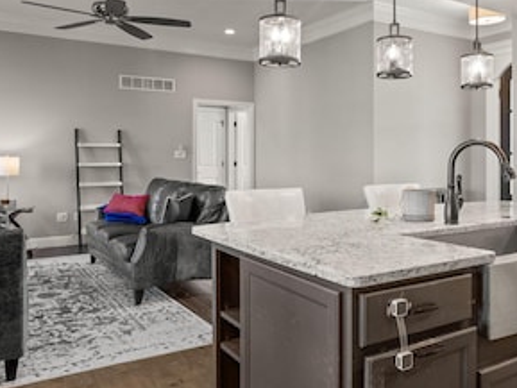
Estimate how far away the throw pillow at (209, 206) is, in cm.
439.5
